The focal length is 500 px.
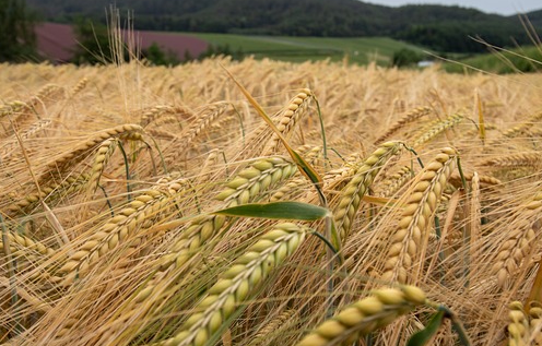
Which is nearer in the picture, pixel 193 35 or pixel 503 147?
pixel 503 147

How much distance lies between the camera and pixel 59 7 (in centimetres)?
4059

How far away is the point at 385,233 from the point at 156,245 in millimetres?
545

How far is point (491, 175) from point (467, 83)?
17.6ft

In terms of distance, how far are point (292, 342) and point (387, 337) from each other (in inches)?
9.1

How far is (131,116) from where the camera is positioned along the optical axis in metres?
2.17

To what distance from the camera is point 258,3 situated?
59.5 metres

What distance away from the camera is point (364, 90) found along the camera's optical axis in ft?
16.2

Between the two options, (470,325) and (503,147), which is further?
(503,147)

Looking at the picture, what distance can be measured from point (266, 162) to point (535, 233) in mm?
605

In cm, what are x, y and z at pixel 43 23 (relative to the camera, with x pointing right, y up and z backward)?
(-1140, 749, -2487)

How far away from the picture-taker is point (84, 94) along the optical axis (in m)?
4.09

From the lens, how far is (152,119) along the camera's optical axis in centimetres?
213

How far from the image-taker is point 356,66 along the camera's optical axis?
27.6 ft

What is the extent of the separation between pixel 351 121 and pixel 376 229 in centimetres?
231

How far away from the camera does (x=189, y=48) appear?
943 inches

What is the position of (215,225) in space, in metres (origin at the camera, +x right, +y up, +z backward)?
(-0.10, -0.09, -0.88)

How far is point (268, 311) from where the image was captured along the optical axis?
1162mm

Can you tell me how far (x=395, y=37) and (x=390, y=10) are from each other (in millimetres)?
16130

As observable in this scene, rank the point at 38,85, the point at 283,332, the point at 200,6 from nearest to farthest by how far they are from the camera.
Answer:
the point at 283,332, the point at 38,85, the point at 200,6

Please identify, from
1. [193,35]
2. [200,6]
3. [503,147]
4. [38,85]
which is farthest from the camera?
[200,6]

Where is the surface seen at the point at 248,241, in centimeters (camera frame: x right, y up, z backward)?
(-5, -14, -101)

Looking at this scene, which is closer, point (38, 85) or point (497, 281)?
point (497, 281)
